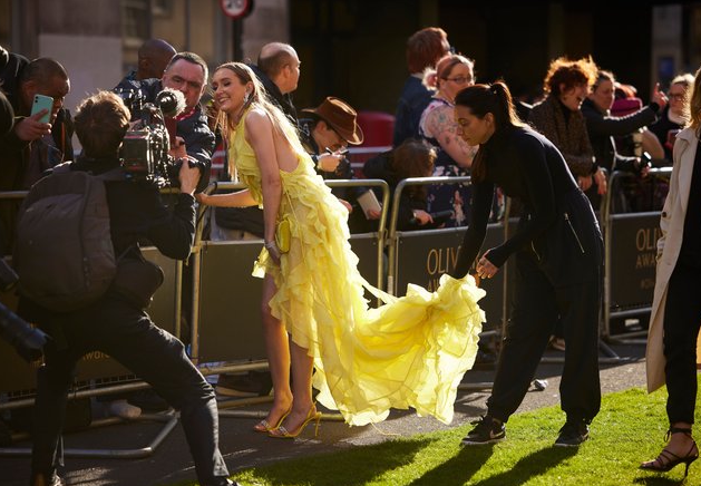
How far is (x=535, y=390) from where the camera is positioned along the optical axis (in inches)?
571

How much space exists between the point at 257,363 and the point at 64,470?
2.72 meters

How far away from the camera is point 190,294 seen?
13.0 meters

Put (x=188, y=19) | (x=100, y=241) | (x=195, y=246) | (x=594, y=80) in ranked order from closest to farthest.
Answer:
(x=100, y=241)
(x=195, y=246)
(x=594, y=80)
(x=188, y=19)

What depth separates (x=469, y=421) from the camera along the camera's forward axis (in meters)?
13.1

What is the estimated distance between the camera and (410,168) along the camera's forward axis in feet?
50.1

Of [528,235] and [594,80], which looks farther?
[594,80]

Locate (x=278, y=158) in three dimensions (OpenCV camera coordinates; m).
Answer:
(-0.39, -0.45, 11.79)

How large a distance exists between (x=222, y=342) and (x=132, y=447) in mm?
1301

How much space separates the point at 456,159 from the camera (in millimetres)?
15795

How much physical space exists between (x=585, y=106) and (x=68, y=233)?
8.70 meters

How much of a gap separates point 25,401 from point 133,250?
2.64 m

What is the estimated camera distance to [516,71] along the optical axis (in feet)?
148

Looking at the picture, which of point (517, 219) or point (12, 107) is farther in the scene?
point (517, 219)

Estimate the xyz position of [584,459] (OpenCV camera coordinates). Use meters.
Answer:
(1.21, 1.12, 11.27)

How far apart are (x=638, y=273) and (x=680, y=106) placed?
8.61 feet

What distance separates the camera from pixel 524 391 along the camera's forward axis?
1190cm

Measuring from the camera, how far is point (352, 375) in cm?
1159

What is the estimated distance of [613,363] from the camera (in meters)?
16.3

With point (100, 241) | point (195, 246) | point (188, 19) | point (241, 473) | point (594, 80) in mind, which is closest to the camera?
point (100, 241)

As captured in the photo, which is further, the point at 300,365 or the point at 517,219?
the point at 517,219

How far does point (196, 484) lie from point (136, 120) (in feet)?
5.87

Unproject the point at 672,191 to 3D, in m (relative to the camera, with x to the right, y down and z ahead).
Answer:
(1.59, -0.26, 10.79)
